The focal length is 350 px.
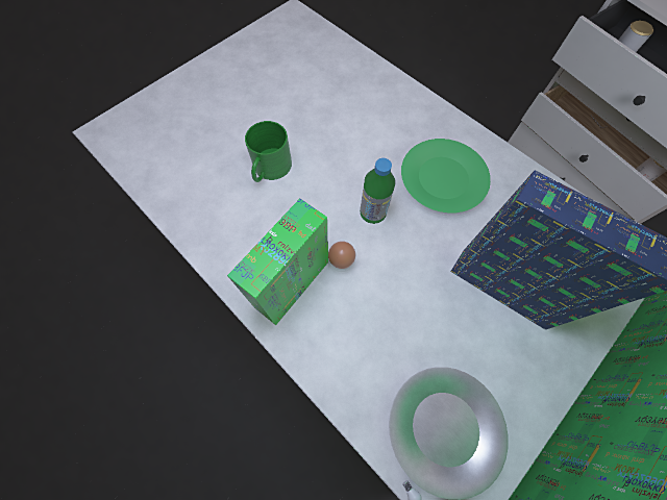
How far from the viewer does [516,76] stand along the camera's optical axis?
81.54 inches

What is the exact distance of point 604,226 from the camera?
454 millimetres

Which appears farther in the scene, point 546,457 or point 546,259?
point 546,457

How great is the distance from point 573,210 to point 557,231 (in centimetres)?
3.3

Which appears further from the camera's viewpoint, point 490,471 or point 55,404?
point 55,404

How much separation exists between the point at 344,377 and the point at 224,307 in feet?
3.282

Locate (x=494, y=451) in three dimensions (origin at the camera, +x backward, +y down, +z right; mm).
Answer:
(-599, 343, 274)

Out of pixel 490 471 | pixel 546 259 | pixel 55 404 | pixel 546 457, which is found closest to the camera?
pixel 546 259

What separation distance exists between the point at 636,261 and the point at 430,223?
0.388 metres

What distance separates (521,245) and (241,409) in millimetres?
1227

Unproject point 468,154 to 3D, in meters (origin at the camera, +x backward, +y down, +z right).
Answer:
(-0.838, -0.227, 0.321)

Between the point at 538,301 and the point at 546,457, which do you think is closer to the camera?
the point at 538,301

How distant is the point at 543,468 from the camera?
0.692 metres

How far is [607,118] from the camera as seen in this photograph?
1.290m

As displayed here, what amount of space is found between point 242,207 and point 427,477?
2.072 ft

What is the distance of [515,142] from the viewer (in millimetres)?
1608

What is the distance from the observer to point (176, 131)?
2.883 ft

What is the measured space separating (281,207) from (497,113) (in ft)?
5.556

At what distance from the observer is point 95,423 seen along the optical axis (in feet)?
4.425

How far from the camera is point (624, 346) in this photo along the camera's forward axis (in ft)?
2.568

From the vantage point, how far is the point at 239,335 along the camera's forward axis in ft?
4.855

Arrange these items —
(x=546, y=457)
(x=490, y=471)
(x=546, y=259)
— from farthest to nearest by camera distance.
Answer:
(x=546, y=457), (x=490, y=471), (x=546, y=259)

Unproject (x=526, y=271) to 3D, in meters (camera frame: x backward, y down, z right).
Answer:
(-0.580, 0.035, 0.318)
